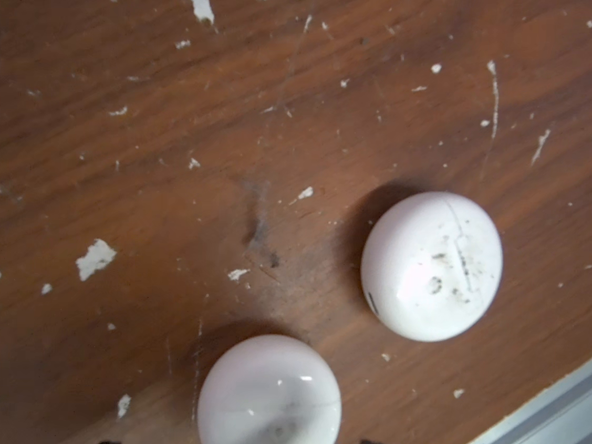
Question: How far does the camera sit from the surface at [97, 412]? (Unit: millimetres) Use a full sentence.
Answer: From where the picture was taken, the surface at [97, 412] is about 107mm away.

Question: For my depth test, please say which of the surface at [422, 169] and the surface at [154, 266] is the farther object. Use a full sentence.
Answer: Between the surface at [422, 169] and the surface at [154, 266], the one lying at greater depth is the surface at [422, 169].

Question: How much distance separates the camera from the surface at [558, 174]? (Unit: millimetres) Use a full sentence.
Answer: Along the camera's viewing axis, the surface at [558, 174] is 171mm out.

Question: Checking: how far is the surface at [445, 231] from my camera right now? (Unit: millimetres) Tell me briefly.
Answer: The surface at [445, 231] sits 125mm from the camera.

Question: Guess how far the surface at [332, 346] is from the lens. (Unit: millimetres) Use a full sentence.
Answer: From where the picture was taken, the surface at [332, 346] is about 138mm away.

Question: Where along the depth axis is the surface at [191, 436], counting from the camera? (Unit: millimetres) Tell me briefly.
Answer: The surface at [191, 436] lies at roughly 120mm from the camera.

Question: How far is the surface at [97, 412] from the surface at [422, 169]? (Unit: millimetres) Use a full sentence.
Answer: Measured point to point, the surface at [97, 412] and the surface at [422, 169] are 143mm apart.

